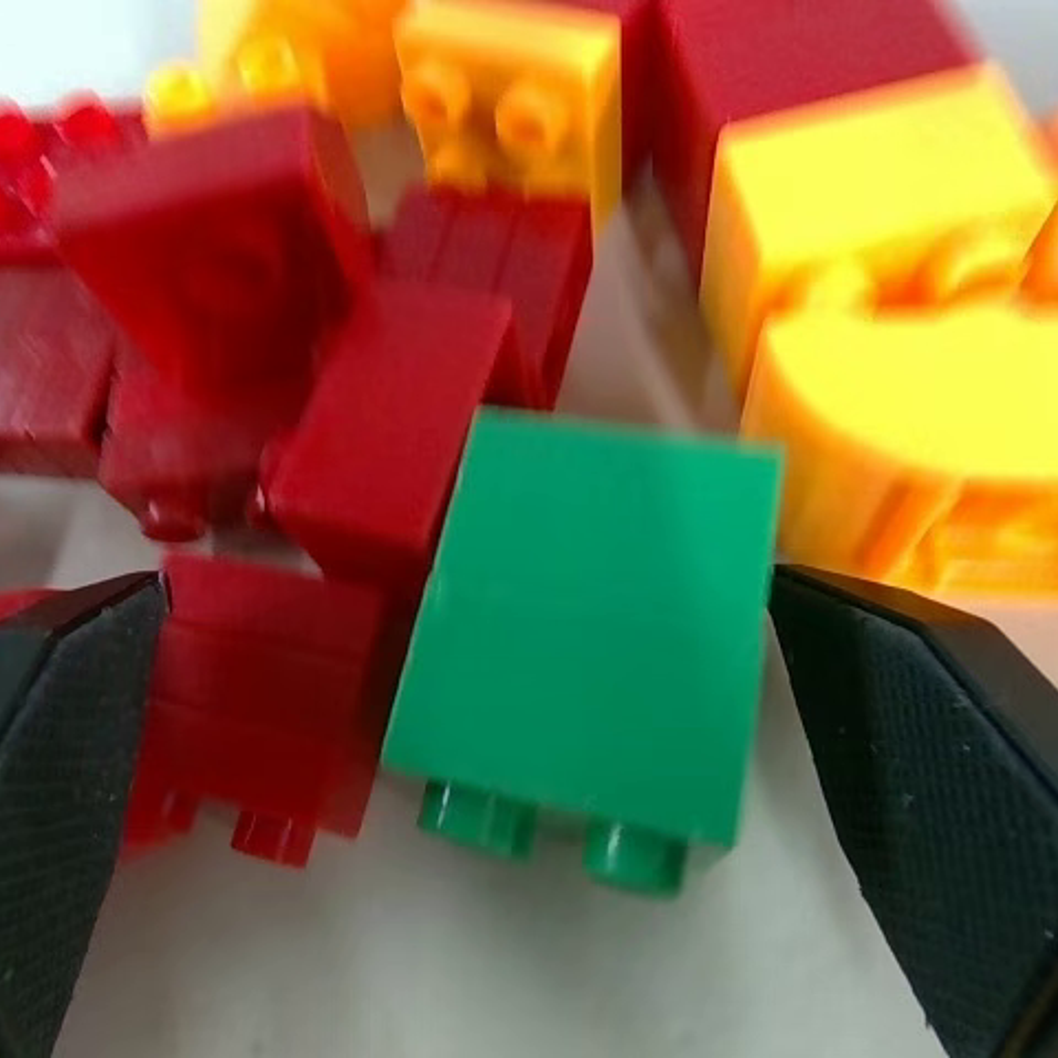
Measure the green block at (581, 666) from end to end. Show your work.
Real size ≈ 3.8 cm
Endpoints: (556, 813), (624, 426)
Size in pixels = √((624 − 556)² + (813 − 426)²) = 393 px
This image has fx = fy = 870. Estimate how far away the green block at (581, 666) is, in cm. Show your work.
Distance = focal length × real size / size in pixels = 870 × 3.8 / 393 = 8.4 cm
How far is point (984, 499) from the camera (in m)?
0.083
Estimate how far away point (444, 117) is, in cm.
11.4
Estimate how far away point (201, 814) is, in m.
0.105
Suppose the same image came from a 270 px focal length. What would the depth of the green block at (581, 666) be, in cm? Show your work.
Distance = focal length × real size / size in pixels = 270 × 3.8 / 393 = 2.6 cm
